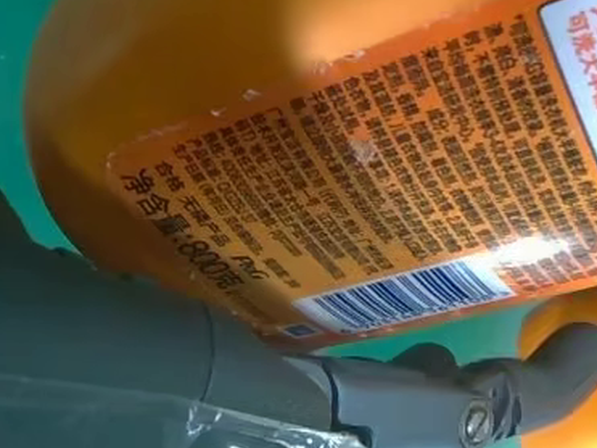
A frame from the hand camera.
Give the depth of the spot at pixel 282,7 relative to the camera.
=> 86 millimetres
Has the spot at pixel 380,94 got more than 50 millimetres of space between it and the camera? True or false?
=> true
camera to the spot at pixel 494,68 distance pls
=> 80 millimetres
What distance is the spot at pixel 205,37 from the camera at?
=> 92 millimetres
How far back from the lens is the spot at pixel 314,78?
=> 88 millimetres
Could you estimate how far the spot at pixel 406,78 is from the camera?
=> 84 millimetres
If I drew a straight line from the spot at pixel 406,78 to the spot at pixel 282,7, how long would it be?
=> 18 millimetres
